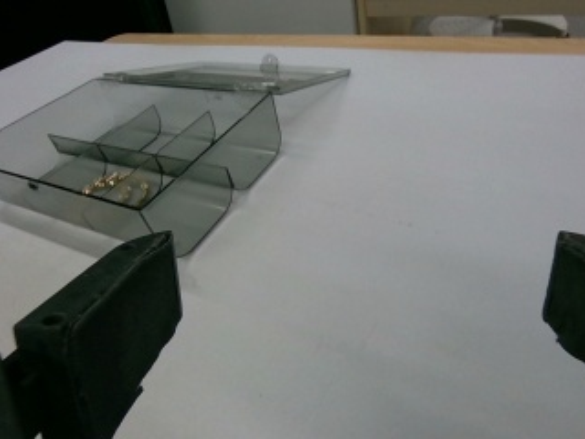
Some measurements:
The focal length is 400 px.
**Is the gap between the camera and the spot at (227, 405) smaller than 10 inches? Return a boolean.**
true

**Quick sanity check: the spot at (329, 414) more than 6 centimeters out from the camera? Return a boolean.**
true

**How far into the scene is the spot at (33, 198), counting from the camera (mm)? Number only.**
256

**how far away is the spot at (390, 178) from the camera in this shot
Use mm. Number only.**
245

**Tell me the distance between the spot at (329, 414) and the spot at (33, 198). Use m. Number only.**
0.22

